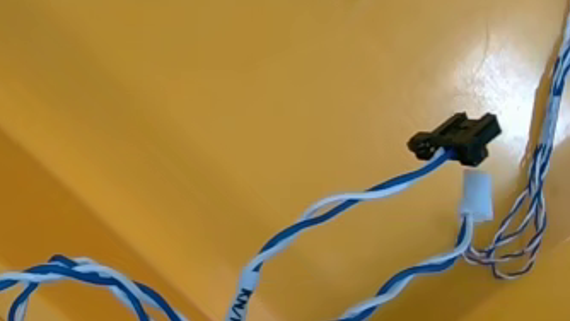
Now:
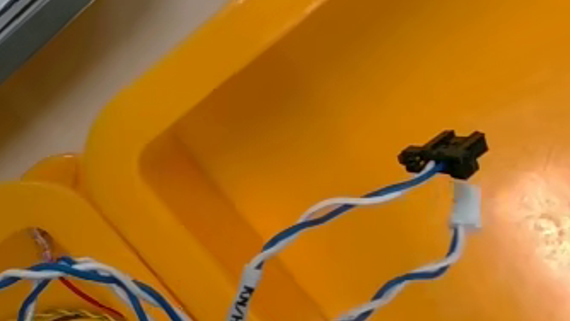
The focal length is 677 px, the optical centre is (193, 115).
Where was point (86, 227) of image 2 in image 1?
out of view
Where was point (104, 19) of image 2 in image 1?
out of view
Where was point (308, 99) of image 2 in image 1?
out of view
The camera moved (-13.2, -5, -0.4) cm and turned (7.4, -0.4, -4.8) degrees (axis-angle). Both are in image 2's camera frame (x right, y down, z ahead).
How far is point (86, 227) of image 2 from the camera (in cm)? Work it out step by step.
In image 1: out of view, so can't triangulate
Depth ~ 19.6 cm
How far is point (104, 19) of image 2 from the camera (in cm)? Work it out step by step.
In image 1: out of view, so can't triangulate
Depth ~ 25.4 cm
